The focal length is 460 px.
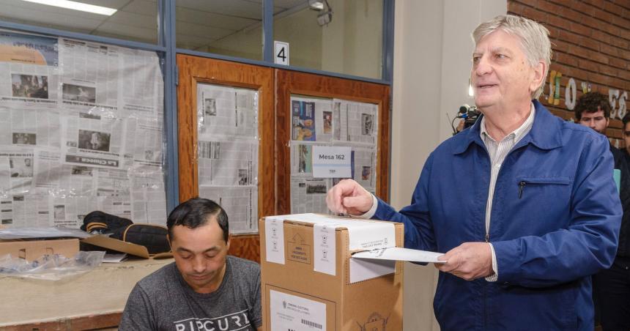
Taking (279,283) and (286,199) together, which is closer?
(279,283)

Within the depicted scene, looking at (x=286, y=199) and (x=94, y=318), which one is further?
(x=286, y=199)

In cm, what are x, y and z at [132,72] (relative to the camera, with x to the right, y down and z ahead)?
(-100, -51, 254)

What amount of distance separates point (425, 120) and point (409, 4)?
0.91 metres

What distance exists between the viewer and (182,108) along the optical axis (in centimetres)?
265

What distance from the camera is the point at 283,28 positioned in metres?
3.11

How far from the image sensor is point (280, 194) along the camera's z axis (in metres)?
3.02

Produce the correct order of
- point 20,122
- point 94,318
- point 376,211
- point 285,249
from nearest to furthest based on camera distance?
point 285,249 < point 376,211 < point 94,318 < point 20,122

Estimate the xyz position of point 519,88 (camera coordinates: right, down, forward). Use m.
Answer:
(0.53, -0.20, 1.20)

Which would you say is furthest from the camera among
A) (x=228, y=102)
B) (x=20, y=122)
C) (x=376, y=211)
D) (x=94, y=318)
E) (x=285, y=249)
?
(x=228, y=102)

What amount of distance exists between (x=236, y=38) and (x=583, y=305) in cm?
249

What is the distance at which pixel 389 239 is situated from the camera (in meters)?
1.05

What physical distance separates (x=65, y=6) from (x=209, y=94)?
0.85 meters

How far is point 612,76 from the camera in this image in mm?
4016

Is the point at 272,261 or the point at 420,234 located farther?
the point at 420,234

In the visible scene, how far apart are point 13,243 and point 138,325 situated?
611 millimetres

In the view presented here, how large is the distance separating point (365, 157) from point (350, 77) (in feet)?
1.93

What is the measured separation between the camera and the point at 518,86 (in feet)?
3.92

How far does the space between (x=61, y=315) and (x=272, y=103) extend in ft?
5.71

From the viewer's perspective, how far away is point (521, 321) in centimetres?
115

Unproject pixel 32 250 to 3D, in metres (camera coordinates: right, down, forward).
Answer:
(-1.03, 0.31, 1.70)

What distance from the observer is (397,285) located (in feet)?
3.56

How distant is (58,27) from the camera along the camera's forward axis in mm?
2344
